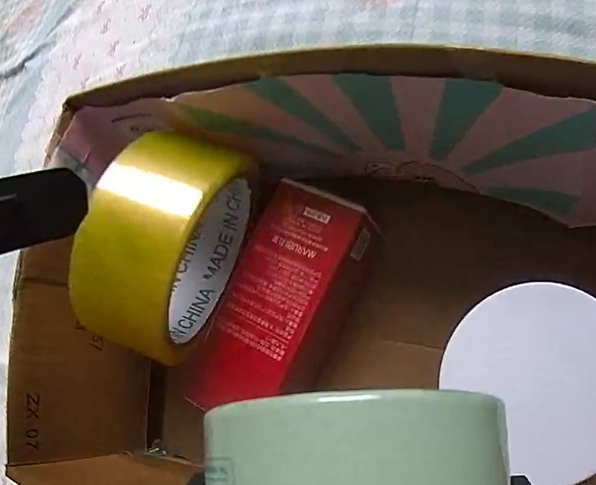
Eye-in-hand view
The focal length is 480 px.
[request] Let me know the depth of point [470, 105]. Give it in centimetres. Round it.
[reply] 14
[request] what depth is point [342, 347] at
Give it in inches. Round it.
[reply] 8
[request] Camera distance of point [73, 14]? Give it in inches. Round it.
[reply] 16
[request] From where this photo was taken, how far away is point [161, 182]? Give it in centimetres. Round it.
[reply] 18
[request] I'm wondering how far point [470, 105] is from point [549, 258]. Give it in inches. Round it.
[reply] 3
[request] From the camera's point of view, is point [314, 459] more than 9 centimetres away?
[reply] No
